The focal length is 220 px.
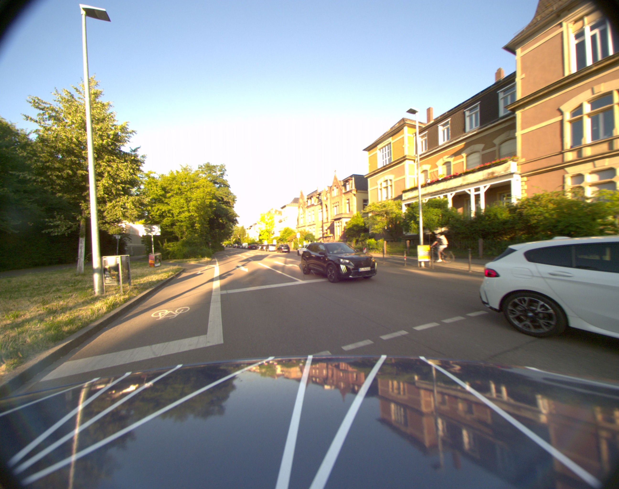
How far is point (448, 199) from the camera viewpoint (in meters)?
18.4

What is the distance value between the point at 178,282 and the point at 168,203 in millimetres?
20455

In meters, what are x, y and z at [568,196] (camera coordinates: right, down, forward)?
(14.37, -2.79, 12.11)

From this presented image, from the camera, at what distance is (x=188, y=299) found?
7172 mm

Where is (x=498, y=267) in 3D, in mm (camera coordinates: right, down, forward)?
(3119, 346, 3614)

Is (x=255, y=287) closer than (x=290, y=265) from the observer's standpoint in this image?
Yes

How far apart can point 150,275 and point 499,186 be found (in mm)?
25225

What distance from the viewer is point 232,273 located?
13343 mm

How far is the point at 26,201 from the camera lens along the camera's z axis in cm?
1524

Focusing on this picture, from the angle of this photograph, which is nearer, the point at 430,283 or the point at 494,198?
the point at 430,283

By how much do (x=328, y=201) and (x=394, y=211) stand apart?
22827 millimetres

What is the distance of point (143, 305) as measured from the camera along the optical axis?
671 centimetres

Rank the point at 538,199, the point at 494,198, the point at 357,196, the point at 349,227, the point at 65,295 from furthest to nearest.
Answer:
the point at 357,196, the point at 349,227, the point at 494,198, the point at 538,199, the point at 65,295

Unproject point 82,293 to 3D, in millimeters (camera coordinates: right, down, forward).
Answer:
(-7727, 1582, 7366)

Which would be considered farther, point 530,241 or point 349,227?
point 349,227

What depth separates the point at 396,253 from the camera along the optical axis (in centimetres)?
2035

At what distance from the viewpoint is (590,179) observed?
41.3 ft

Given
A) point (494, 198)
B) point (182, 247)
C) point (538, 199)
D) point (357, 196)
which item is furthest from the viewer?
point (357, 196)

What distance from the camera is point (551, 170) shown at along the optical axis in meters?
13.9

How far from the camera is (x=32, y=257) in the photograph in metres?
18.7

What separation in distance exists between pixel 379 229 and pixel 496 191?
33.3 feet

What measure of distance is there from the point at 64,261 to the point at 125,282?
81.5 feet

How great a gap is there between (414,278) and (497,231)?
8710mm
